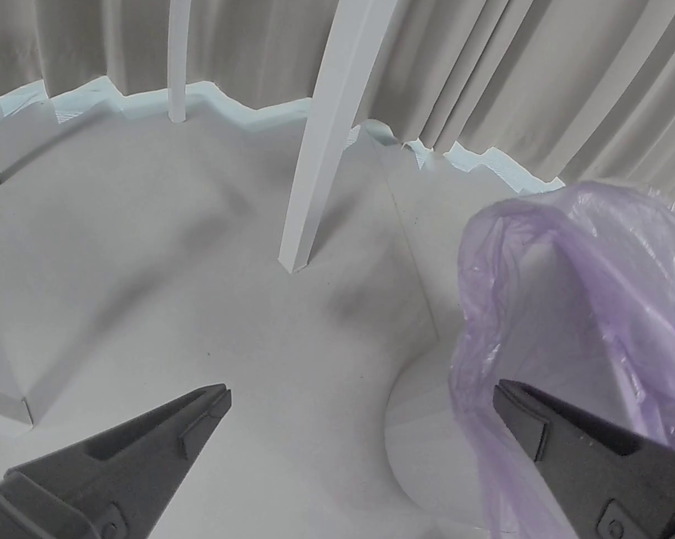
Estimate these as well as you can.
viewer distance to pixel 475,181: 62 cm
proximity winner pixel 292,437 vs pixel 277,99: Pixel 292,437
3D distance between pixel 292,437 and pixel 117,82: 66 cm
